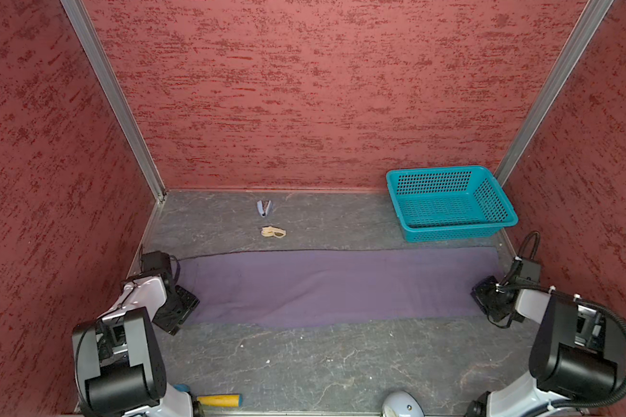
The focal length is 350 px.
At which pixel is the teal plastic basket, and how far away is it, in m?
(449, 201), 1.214 m
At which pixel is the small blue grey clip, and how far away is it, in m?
(262, 206), 1.171 m
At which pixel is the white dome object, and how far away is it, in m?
(401, 411), 0.716 m
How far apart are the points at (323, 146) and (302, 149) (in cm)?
6.6
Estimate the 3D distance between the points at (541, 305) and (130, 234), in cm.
108.9
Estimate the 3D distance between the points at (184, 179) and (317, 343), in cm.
74.4
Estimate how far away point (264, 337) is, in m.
0.905
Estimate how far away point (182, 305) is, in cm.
81.7
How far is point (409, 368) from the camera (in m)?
0.859
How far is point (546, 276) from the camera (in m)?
0.995
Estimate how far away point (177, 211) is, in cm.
118.7
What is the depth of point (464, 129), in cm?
107.2
